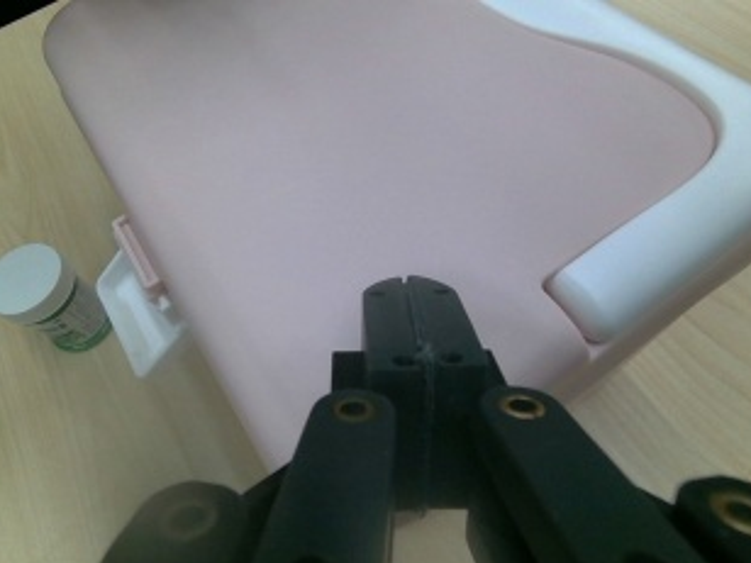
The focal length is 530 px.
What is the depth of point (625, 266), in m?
0.10
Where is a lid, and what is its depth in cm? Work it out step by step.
Pixel: (30, 283)
Endpoints: (0, 313), (57, 257)
Size in pixels = sqrt((57 - 0)^2 + (313 - 257)^2) = 80 px
Actual size: about 3.7 cm
Distance = focal length * actual size / size in pixels = 530 * 3.7 / 80 = 24.5 cm
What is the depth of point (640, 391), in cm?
25.3
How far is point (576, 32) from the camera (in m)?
0.15
